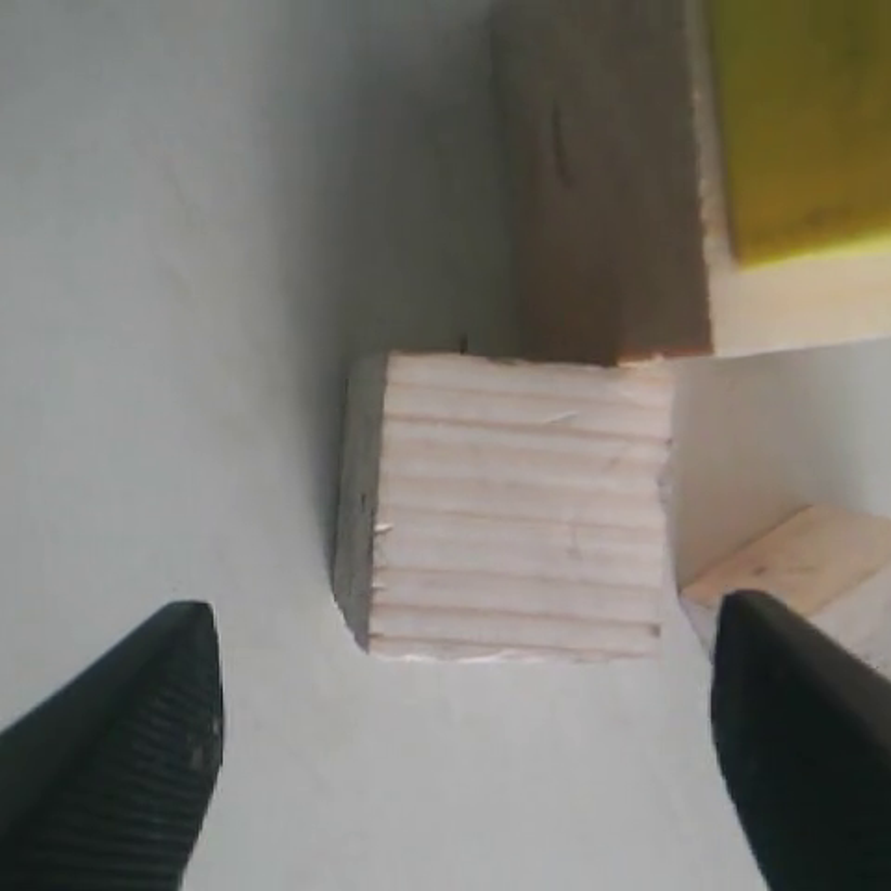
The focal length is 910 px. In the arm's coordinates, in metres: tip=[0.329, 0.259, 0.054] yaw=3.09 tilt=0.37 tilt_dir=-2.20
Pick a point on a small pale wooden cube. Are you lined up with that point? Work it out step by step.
Small pale wooden cube: pixel (503, 518)
Where the gripper would land: (429, 611)
Gap right in the image ≈ 0.012 m
Gap up in the image ≈ 0.015 m
Image right, in the arm's axes = (cos(yaw), sin(yaw)) = (cos(3.09), sin(3.09)) = (-0.999, 0.052)
Image up, in the arm's axes = (-sin(yaw), cos(yaw)) = (-0.052, -0.999)
Move = gap right × image right + gap up × image up = 0.012 × (-0.999, 0.052) + 0.015 × (-0.052, -0.999) = (-0.013, -0.014) m
Target = tip + move = (0.329, 0.259) + (-0.013, -0.014) = (0.316, 0.245) m
Length of the move = √((-0.013)² + (-0.014)²) = 0.019 m
Lined up (within 0.02 m)? 0.019 < 0.02, so yes
